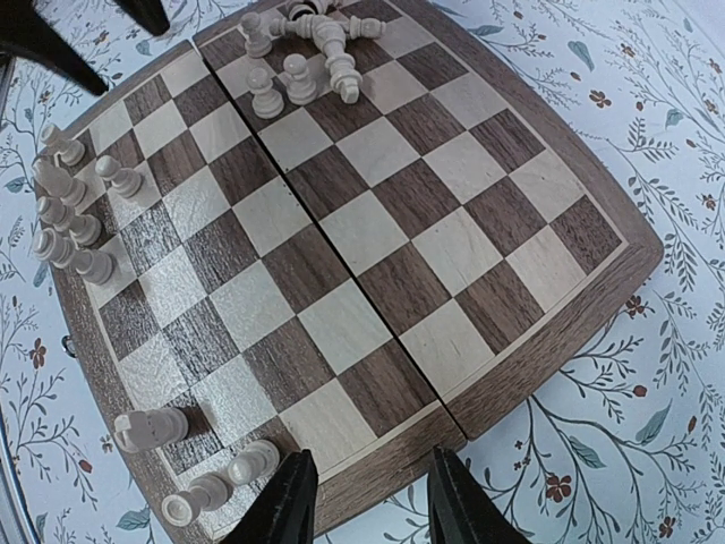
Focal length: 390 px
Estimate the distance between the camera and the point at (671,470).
15.1 centimetres
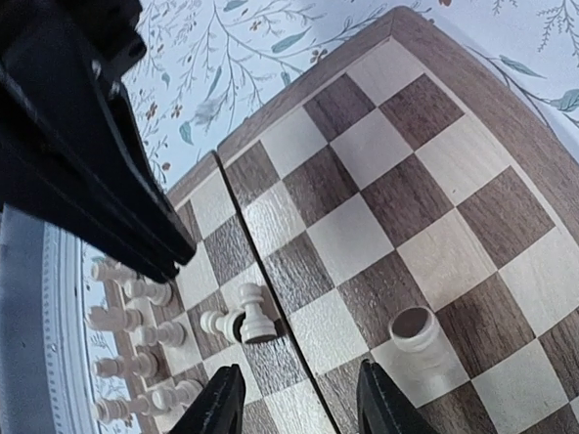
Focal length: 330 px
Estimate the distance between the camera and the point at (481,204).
11.6 centimetres
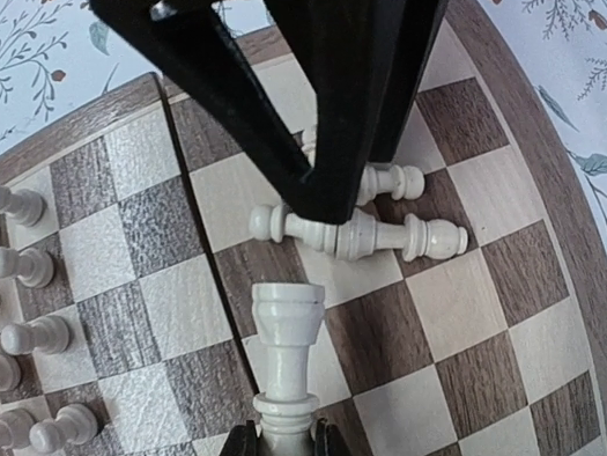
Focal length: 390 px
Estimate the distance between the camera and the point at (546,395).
11.7 centimetres
